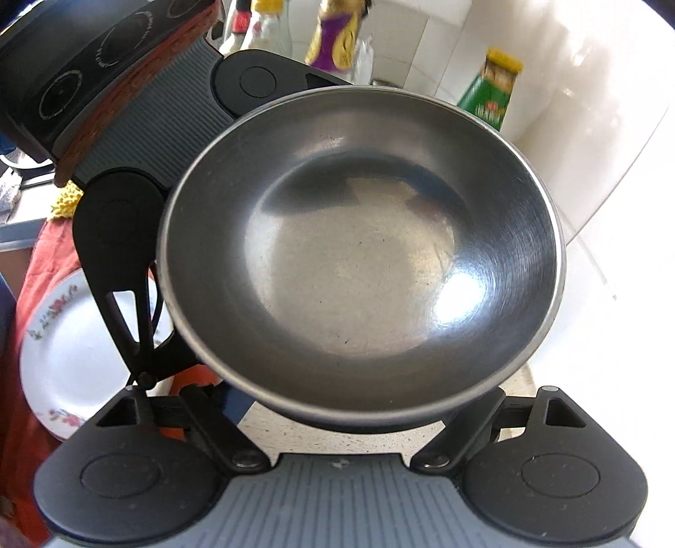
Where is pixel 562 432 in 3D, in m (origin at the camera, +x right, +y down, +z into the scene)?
(0.053, 0.033, 0.056)

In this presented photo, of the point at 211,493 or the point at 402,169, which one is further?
the point at 402,169

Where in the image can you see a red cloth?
[38,269]

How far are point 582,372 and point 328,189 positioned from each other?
30.3cm

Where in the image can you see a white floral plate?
[71,345]

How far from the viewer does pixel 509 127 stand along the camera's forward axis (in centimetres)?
31.3

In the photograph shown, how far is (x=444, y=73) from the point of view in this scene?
0.416 m

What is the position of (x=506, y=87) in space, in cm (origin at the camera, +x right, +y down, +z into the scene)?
(16.7, -20.7, 23.5)

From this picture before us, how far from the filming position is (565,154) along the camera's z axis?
0.244 meters

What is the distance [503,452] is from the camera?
5.4cm

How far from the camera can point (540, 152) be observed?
0.277 metres

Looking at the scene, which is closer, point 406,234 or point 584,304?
point 406,234

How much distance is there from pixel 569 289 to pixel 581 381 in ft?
0.314

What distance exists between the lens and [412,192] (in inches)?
4.34

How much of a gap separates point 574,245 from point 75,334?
1.679ft

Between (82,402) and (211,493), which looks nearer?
(211,493)

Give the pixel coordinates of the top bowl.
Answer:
[359,252]

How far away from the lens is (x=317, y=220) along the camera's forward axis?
10.9cm

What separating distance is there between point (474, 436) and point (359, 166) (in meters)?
0.095

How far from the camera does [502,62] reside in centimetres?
21.5
